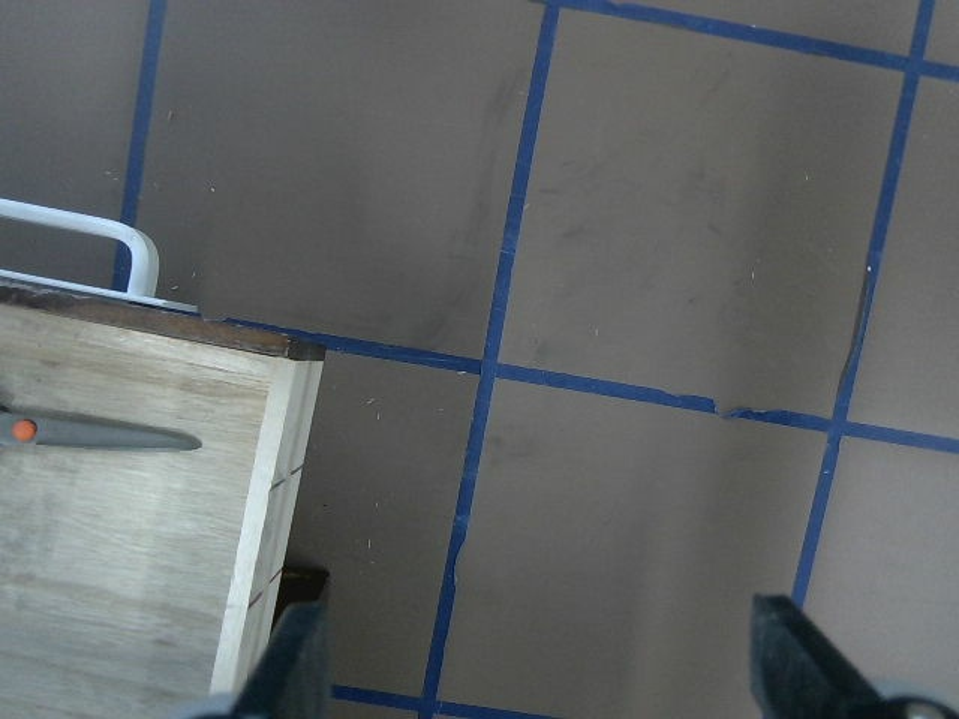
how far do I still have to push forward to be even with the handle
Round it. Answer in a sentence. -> It's 0.15 metres.
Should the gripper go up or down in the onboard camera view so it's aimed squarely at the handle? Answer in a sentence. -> Go up to aim at the handle.
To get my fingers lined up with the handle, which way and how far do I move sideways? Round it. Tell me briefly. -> Something like 0.16 metres to the left.
